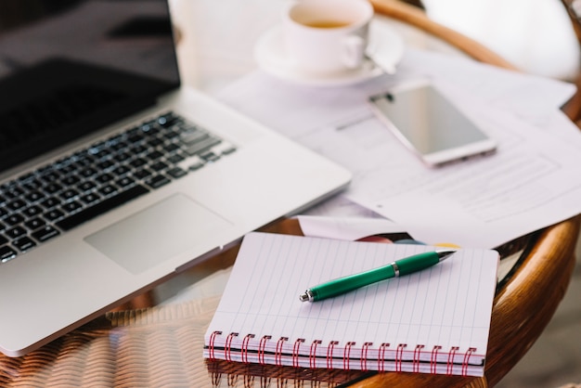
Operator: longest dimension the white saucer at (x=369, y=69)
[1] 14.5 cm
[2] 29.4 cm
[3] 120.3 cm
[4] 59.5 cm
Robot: 1
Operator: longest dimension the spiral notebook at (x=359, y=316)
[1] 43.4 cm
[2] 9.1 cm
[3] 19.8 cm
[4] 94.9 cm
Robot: 3
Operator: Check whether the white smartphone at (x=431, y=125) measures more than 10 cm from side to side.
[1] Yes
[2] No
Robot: 2
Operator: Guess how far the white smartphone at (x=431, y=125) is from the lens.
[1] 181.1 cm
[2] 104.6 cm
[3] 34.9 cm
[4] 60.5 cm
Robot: 2
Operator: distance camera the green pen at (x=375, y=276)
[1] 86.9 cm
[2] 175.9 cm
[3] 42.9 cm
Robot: 1
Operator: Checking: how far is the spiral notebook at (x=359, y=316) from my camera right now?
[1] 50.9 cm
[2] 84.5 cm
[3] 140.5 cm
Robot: 2
